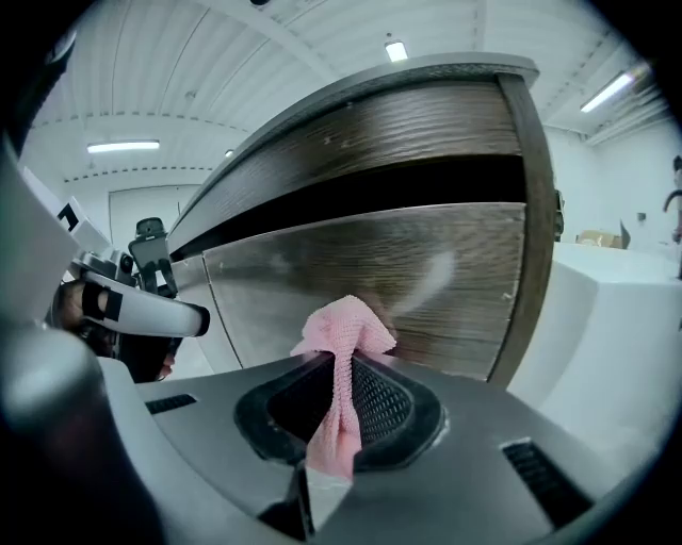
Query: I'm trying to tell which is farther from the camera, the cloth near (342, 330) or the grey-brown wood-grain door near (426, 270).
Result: The cloth
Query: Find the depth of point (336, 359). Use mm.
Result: 96 mm
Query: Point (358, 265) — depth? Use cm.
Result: 9.8 cm
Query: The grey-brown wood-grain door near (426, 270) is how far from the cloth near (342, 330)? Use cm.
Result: 6.3 cm
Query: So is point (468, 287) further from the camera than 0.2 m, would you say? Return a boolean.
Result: False
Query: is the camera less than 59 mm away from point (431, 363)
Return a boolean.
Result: False
